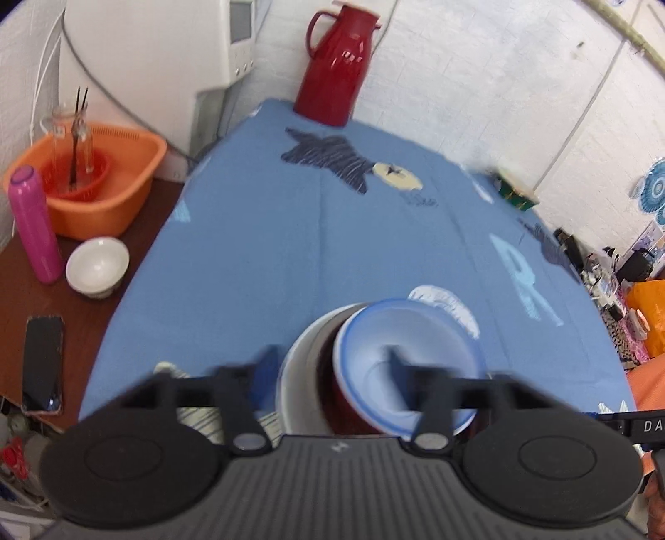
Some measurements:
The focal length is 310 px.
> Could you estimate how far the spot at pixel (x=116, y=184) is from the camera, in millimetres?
~520 millimetres.
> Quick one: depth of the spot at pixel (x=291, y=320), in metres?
~0.278 metres.
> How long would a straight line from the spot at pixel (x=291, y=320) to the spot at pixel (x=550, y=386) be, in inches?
~14.1 inches.
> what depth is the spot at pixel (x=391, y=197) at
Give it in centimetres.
~50.9 centimetres.
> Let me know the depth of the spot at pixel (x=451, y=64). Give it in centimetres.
~63.7 centimetres.
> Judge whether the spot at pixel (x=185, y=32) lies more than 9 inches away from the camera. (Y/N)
Y.
